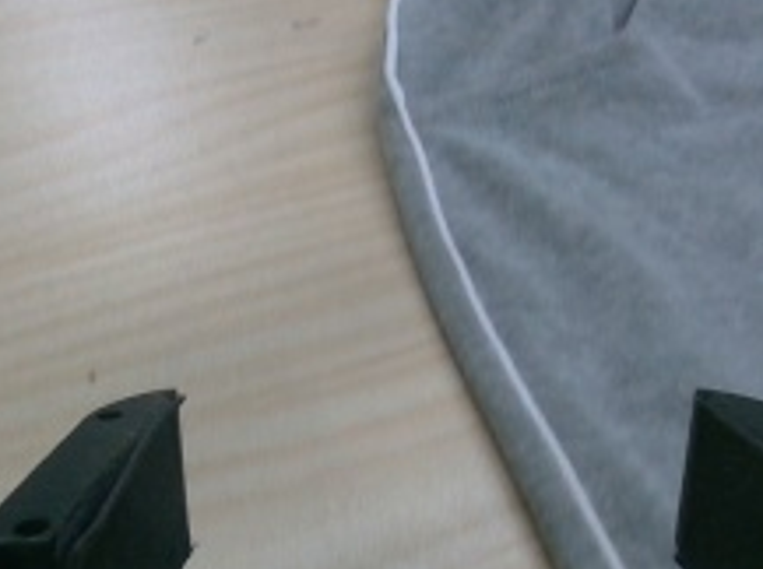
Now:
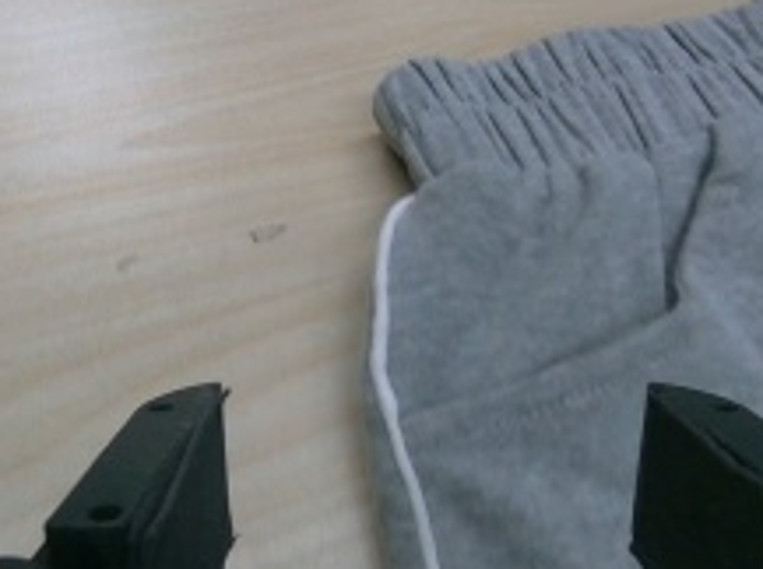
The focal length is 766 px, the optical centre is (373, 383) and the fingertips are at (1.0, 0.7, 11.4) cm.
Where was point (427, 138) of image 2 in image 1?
out of view
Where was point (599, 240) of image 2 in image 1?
out of view
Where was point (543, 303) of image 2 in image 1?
[516, 38]
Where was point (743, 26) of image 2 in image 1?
out of view
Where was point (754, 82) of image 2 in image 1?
out of view
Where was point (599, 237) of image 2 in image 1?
out of view
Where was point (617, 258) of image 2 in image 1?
[575, 16]
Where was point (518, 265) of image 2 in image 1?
[497, 20]
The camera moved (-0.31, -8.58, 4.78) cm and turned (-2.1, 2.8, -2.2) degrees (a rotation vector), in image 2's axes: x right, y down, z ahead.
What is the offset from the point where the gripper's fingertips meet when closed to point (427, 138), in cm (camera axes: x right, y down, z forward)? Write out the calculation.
In image 1: out of view, so can't triangulate
Depth by eye ~ 18.5 cm
Right of the camera = (x - centre x) * depth / focal length = (427 - 373) * 18.5 / 766 = 1.3 cm
Down from the camera = (y - centre y) * depth / focal length = (138 - 383) * 18.5 / 766 = -5.9 cm
From the fingertips = (right, down, depth) - fingertips = (1.3, -5.9, 18.5) - (1.0, 0.7, 11.4) = (0.3, -6.6, 7.1) cm
Would closing now pinch that exact spot? no
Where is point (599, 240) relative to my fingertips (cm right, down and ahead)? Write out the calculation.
In image 1: out of view, so can't triangulate
Depth by eye ~ 18.0 cm
Right of the camera = (x - centre x) * depth / focal length = (599 - 373) * 18.0 / 766 = 5.3 cm
Down from the camera = (y - centre y) * depth / focal length = (240 - 383) * 18.0 / 766 = -3.4 cm
From the fingertips = (right, down, depth) - fingertips = (5.3, -3.4, 18.0) - (1.0, 0.7, 11.4) = (4.3, -4.1, 6.6) cm
Would closing now pinch that exact spot? no
